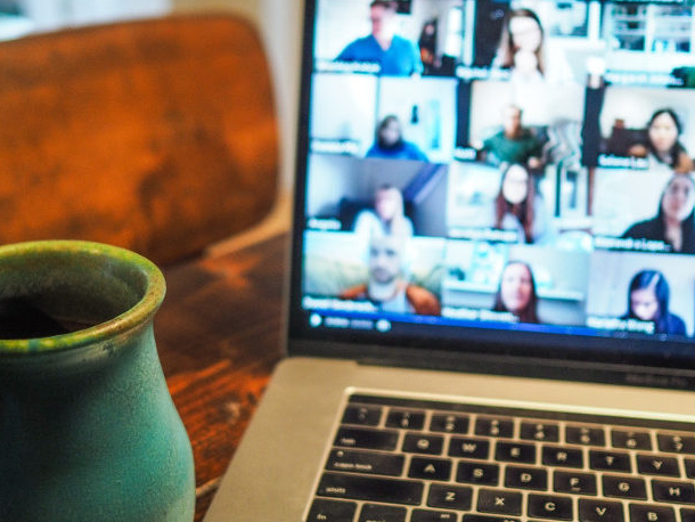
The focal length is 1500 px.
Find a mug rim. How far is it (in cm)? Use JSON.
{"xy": [32, 344], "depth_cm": 45.1}
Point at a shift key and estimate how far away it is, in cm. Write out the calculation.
Position in the image: (371, 488)
Edge pixels: (320, 484), (423, 492)
Span in pixels = √((423 - 320)² + (492 - 484)²) = 103 px
True span ≈ 3.8 cm
Distance from the camera = focal length × true span / span in pixels = 1500 × 3.8 / 103 = 55.3 cm
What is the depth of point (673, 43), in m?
0.597
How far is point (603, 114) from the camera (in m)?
0.605
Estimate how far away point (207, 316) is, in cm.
72.0
